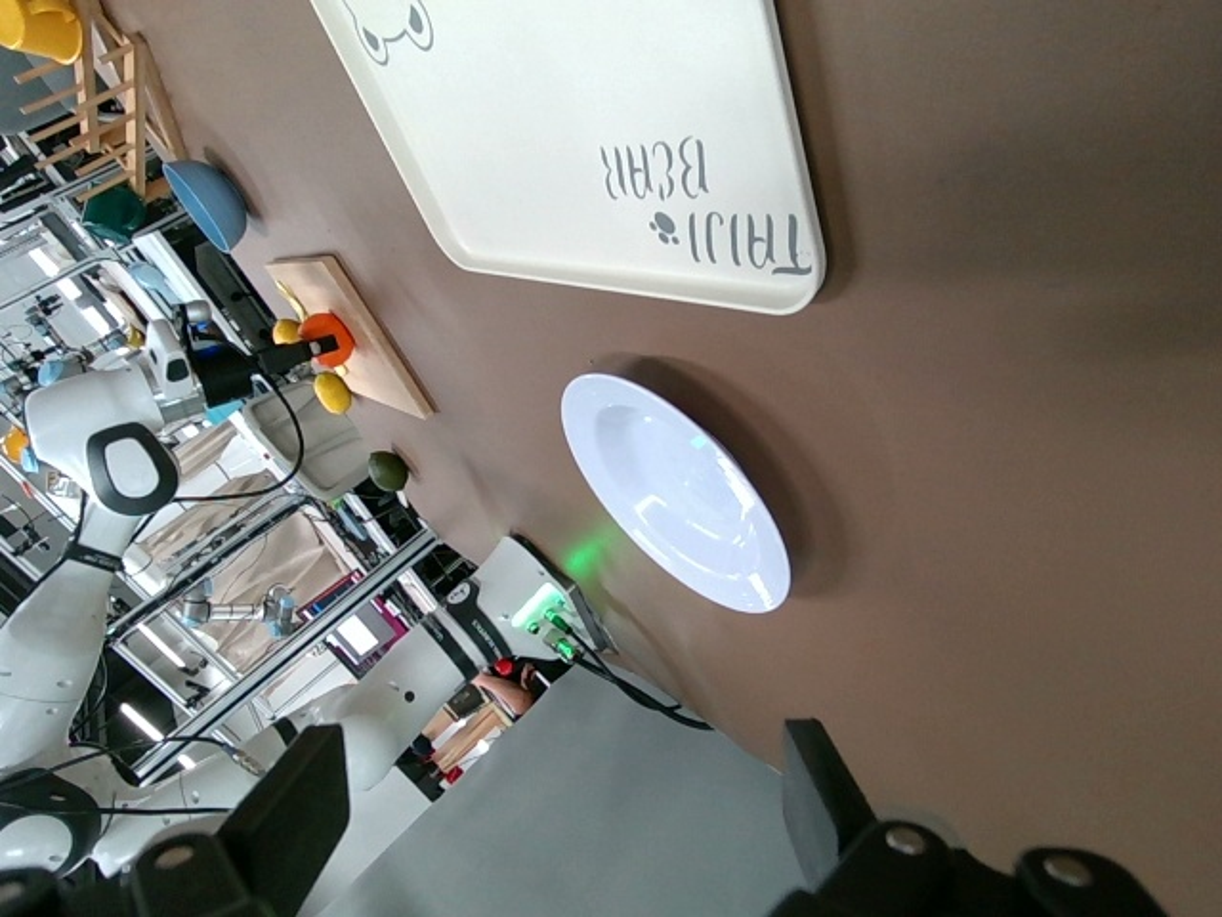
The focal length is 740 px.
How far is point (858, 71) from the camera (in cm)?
26.8
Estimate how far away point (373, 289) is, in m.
0.860
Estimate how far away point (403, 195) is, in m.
0.628
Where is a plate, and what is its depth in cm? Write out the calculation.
Location: (663, 478)
Endpoints: (569, 385), (784, 600)
Apparent size = sqrt((784 - 569)^2 + (600 - 385)^2) = 304 px
Physical size: about 21.5 cm
Distance = focal length * physical size / apparent size = 740 * 21.5 / 304 = 52.3 cm
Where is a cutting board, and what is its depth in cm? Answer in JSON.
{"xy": [379, 377], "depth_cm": 105.2}
